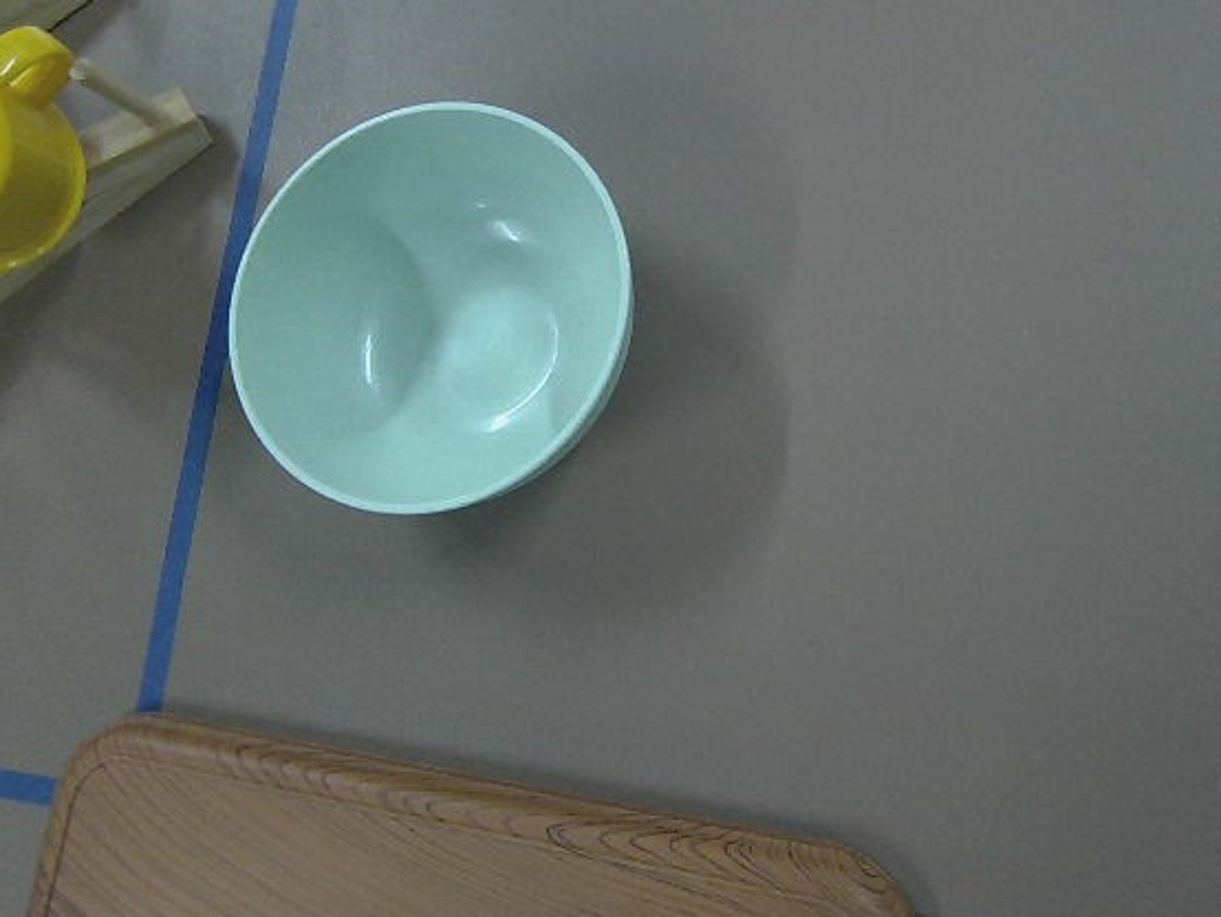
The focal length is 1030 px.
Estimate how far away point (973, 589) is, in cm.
32.6
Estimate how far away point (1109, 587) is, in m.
0.318
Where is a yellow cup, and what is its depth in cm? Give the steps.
Location: (38, 146)
Edges: (41, 29), (41, 256)
Size in the image = 256 - 29 = 227 px
Actual size ≈ 7.8 cm
Distance from the camera = focal length * actual size / size in the image = 1030 * 7.8 / 227 = 35.4 cm
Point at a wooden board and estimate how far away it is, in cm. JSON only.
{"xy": [181, 818], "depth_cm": 34.7}
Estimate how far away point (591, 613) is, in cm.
34.7
